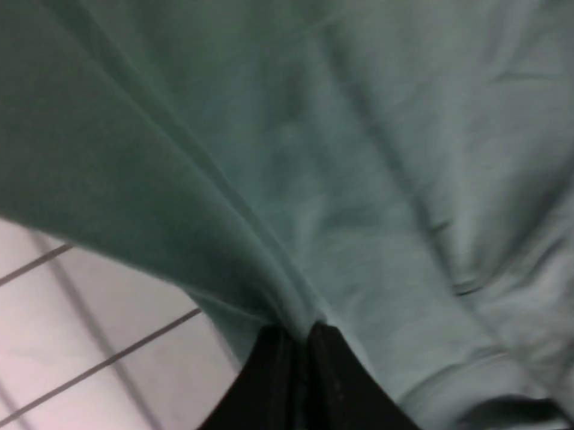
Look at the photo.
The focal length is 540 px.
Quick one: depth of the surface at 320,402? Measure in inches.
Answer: 3.5 inches.
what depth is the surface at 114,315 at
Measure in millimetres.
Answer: 211 millimetres.
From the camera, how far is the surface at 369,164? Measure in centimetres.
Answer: 22.8 centimetres.
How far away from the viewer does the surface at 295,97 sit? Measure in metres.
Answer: 0.219 metres.
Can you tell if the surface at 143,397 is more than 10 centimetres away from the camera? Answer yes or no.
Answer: Yes.
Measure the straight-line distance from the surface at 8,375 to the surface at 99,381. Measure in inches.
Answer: 1.3 inches.
